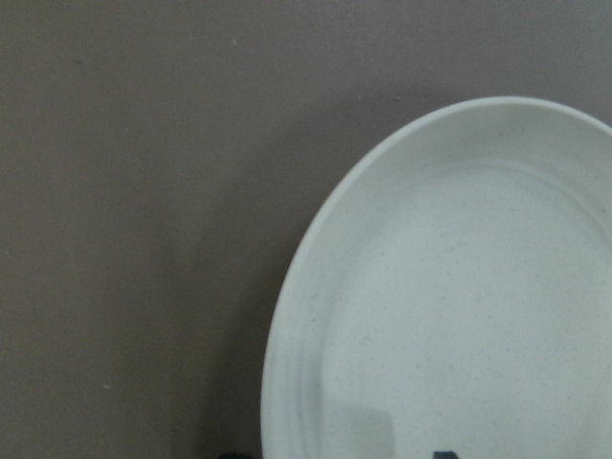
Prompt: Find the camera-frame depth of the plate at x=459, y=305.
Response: 16.9 cm.

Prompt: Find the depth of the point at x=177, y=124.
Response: 14.2 cm.

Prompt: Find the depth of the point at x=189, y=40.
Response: 14.6 cm.

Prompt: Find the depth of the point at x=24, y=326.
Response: 12.5 cm.

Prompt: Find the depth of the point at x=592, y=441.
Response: 18.7 cm.

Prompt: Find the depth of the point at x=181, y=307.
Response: 13.8 cm.

